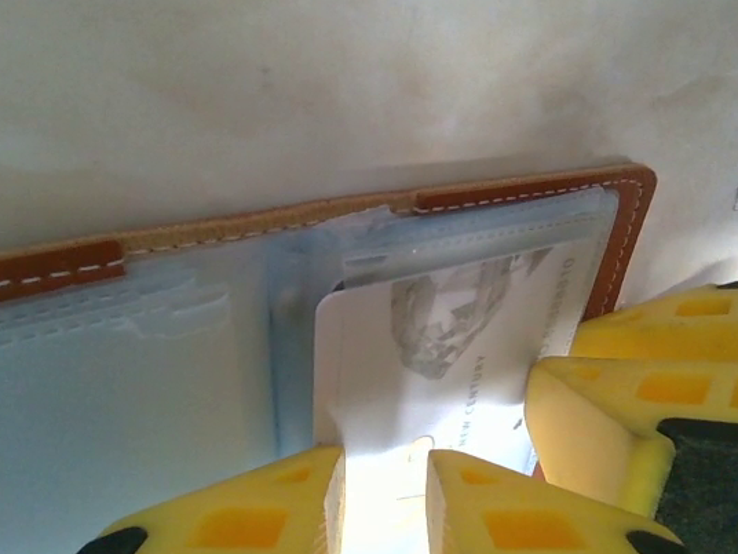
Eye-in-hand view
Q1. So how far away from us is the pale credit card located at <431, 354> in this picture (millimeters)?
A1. That's 92 mm.

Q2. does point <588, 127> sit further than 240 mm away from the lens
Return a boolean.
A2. false

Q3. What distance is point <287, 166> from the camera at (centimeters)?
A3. Its depth is about 7.5 cm.

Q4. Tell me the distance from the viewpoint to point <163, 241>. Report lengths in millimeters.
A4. Somewhere near 71 mm.

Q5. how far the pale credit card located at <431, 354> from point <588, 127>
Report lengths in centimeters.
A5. roughly 5.1 cm

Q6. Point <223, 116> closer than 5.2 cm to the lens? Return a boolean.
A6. false

